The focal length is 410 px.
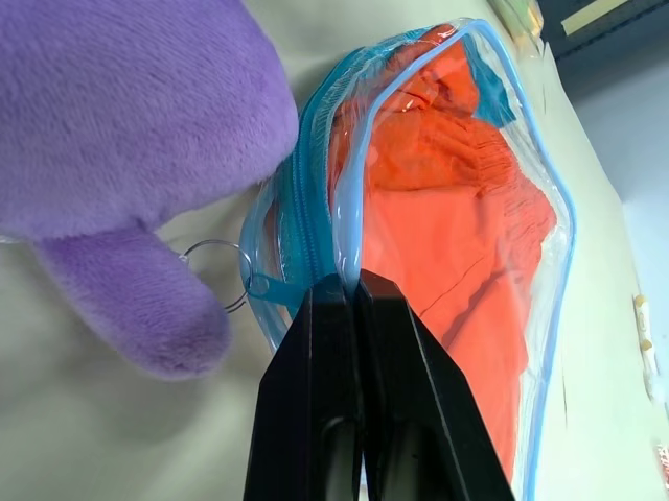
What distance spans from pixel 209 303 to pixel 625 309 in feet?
2.155

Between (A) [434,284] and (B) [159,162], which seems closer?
(B) [159,162]

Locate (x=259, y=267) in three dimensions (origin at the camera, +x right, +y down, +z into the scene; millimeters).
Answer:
(-20, 5, 119)

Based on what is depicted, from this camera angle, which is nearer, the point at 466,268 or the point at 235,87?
the point at 235,87

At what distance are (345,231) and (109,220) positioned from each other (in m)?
0.052

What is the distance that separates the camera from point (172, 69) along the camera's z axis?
81 millimetres

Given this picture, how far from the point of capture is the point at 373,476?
65 millimetres

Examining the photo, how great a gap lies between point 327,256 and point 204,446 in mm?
65

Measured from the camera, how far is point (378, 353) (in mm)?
66

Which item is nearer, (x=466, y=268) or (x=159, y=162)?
(x=159, y=162)

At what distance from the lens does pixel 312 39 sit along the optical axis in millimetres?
190

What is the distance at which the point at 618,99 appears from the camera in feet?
2.781

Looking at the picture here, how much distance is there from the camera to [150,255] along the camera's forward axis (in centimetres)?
9.3

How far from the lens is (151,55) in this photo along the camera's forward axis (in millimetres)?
78

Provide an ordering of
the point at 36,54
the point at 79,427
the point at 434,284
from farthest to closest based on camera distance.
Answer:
the point at 434,284
the point at 79,427
the point at 36,54

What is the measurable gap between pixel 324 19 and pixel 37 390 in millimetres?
192

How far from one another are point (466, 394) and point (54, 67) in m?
0.087

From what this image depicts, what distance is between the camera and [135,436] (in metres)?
0.105

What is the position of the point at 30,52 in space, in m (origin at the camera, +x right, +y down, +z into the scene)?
(-0.050, -0.033, 0.069)

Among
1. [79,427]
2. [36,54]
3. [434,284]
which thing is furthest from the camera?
[434,284]

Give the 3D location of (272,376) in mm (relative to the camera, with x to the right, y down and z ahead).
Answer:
(-9, 20, 64)

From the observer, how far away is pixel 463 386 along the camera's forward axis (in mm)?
64

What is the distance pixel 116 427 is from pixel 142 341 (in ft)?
0.108
